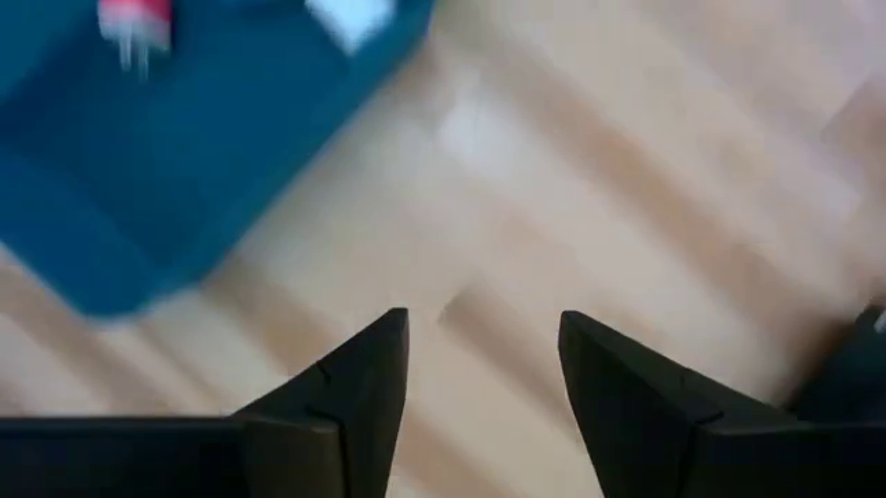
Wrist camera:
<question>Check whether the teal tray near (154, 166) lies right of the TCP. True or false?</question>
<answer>false</answer>
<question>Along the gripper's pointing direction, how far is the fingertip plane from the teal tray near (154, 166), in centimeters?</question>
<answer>18.7</answer>
